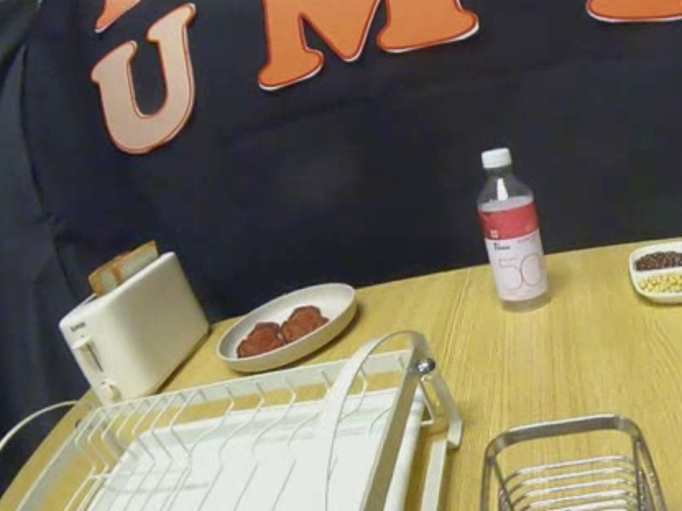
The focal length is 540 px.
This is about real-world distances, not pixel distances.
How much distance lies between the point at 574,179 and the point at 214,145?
22.42 inches

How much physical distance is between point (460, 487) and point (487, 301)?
0.995ft

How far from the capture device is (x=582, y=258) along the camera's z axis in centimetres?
61.7

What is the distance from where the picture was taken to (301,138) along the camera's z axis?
80.9 centimetres

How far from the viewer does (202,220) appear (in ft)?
3.050

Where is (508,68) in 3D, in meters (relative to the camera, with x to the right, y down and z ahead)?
(0.187, -0.293, 0.662)

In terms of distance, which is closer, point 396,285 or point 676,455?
point 676,455

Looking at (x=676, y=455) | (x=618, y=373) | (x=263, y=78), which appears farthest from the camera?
(x=263, y=78)

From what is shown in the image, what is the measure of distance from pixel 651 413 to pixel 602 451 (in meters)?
0.056

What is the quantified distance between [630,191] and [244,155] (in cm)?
58.3

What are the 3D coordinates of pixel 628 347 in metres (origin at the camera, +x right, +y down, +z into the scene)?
(0.235, 0.083, 0.391)

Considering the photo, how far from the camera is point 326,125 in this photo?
30.98 inches

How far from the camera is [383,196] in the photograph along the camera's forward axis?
2.579ft

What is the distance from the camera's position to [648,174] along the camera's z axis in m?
0.631

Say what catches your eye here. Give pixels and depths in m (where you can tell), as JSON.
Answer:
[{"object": "red label", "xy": [513, 229], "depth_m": 0.505}, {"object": "white toaster", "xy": [132, 321], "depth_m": 0.690}, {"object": "white wire dish rack", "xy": [230, 505]}]

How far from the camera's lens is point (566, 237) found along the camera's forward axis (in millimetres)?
704

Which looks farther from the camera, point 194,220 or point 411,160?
point 194,220

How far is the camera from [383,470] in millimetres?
251
